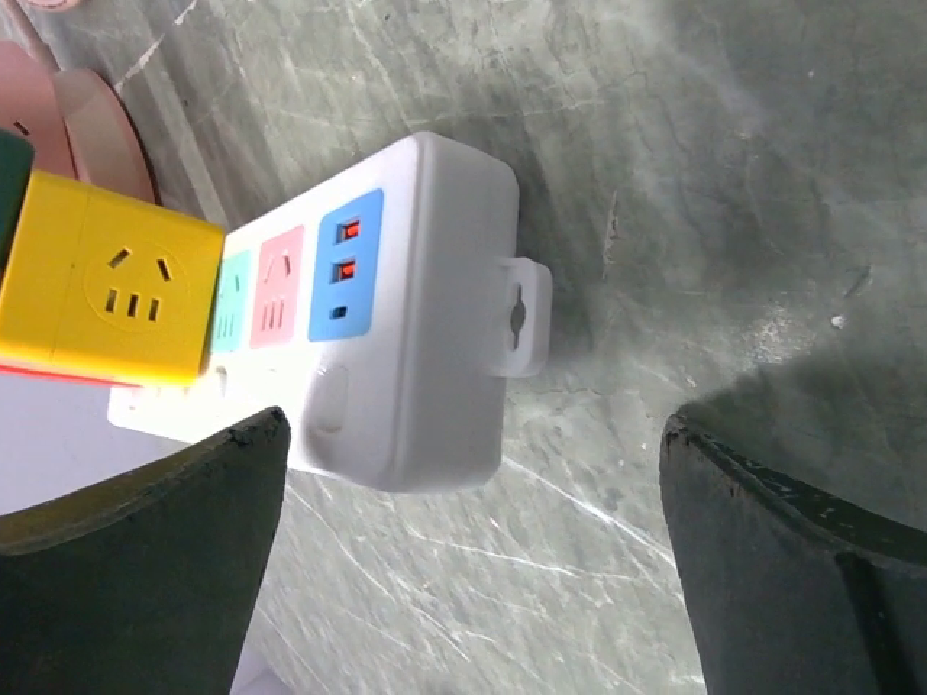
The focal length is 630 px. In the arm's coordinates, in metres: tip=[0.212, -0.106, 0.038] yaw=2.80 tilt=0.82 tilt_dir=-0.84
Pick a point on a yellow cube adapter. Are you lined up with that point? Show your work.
Yellow cube adapter: at (103, 303)
Where the gripper would land if lowered vertically: (475, 424)
Error right in the picture ≈ -0.129 m
Error up in the picture ≈ 0.002 m
Picture right, in the arm's axes = (cos(yaw), sin(yaw)) = (cos(2.80), sin(2.80)) = (-0.942, 0.335)
Picture up, in the arm's axes = (-sin(yaw), cos(yaw)) = (-0.335, -0.942)
Move = error right × picture right + error up × picture up = -0.129 × (-0.942, 0.335) + 0.002 × (-0.335, -0.942) = (0.121, -0.045) m
Goal = tip + move = (0.212, -0.106) + (0.121, -0.045) = (0.333, -0.151) m
Distance to move = √(0.121² + (-0.045)²) = 0.129 m
Lined up (within 0.02 m)? 0.129 ≥ 0.02, so no
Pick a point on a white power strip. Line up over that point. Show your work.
White power strip: at (381, 317)
Where the gripper would land if lowered vertically: (475, 424)
Error right in the picture ≈ -0.015 m
Error up in the picture ≈ 0.028 m
Picture right, in the arm's axes = (cos(yaw), sin(yaw)) = (cos(2.80), sin(2.80)) = (-0.942, 0.335)
Picture up, in the arm's axes = (-sin(yaw), cos(yaw)) = (-0.335, -0.942)
Move = error right × picture right + error up × picture up = -0.015 × (-0.942, 0.335) + 0.028 × (-0.335, -0.942) = (0.005, -0.031) m
Goal = tip + move = (0.212, -0.106) + (0.005, -0.031) = (0.217, -0.137) m
Distance to move = √(0.005² + (-0.031)²) = 0.031 m
Lined up to begin with (within 0.02 m)? 0.031 ≥ 0.02, so no
